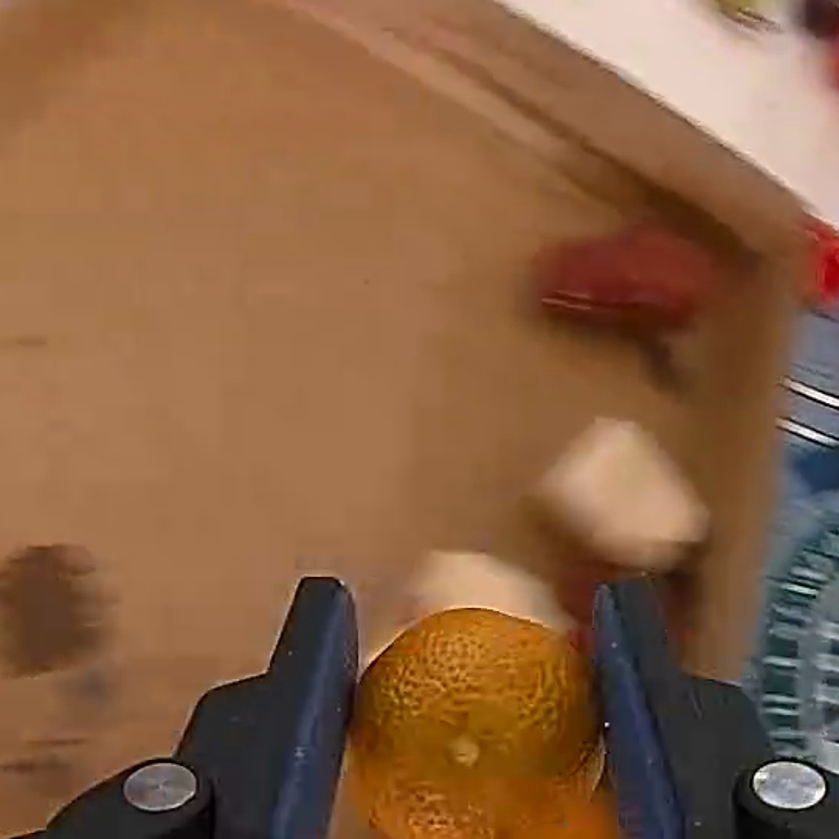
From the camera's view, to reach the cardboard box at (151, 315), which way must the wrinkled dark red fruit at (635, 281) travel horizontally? Left.
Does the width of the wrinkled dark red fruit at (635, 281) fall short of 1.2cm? No.
